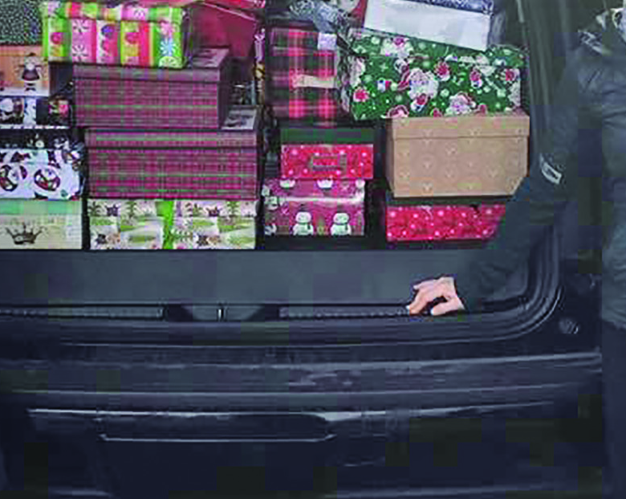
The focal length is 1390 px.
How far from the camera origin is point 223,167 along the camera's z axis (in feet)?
10.1

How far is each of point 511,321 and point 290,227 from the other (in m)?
0.58

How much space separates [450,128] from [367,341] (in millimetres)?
529

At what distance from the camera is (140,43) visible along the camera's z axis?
3.01 metres

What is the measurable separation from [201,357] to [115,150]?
0.55 meters

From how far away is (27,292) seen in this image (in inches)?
120

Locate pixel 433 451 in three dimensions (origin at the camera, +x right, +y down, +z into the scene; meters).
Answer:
(0.25, 0.41, 2.89)

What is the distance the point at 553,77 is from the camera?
3.06 m

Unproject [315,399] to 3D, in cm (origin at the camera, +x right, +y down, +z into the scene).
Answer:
(0, 29, 273)

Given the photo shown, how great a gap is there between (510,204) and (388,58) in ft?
1.66

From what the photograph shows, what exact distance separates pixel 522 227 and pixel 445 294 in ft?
0.75

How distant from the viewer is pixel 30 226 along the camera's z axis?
10.1 ft

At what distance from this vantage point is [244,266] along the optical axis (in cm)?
307

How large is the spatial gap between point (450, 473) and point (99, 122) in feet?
3.51

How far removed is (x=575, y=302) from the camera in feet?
9.62

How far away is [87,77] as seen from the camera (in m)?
3.05

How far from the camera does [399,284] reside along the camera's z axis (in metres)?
3.08

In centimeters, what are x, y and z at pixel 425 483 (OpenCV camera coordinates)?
(23, 48, 293)
